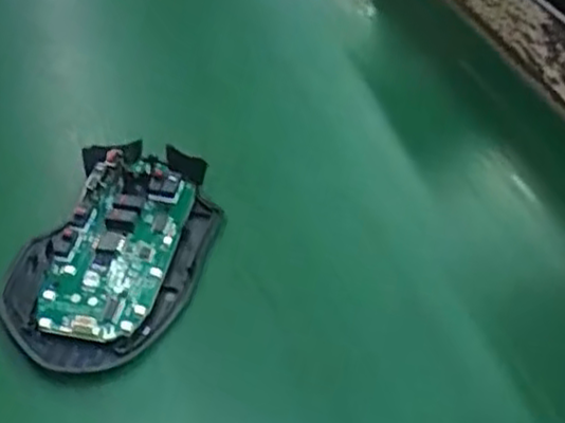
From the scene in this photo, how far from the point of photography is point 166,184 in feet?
1.104

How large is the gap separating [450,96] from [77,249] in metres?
0.285

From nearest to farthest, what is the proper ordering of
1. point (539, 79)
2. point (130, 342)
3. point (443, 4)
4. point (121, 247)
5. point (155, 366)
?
1. point (130, 342)
2. point (121, 247)
3. point (539, 79)
4. point (443, 4)
5. point (155, 366)

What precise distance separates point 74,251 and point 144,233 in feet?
0.099

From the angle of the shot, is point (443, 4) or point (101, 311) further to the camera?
point (443, 4)

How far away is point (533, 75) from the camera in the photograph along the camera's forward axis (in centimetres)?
44.0

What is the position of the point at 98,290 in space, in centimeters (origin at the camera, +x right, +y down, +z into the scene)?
(-7.3, 3.1, 29.9)

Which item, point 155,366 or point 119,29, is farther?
point 119,29

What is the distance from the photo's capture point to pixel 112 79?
1.565m

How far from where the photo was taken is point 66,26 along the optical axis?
1560 mm

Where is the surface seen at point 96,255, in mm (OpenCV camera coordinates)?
(-77, 18, 311)

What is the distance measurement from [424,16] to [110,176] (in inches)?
12.18

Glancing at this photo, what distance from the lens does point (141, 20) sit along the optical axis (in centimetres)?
145.4

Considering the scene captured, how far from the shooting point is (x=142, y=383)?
88.4 cm

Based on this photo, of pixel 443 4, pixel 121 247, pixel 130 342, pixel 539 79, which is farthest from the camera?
pixel 443 4

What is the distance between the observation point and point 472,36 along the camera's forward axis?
1.560ft

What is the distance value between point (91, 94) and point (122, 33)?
166 mm

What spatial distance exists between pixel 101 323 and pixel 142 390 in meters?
0.612

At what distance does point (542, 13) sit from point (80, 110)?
1.246 m

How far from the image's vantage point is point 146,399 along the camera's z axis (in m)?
0.875

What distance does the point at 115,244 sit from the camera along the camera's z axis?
0.314 meters

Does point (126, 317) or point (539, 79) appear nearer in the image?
point (126, 317)

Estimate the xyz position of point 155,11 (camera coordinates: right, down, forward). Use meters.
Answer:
(-0.243, -0.382, 1.416)
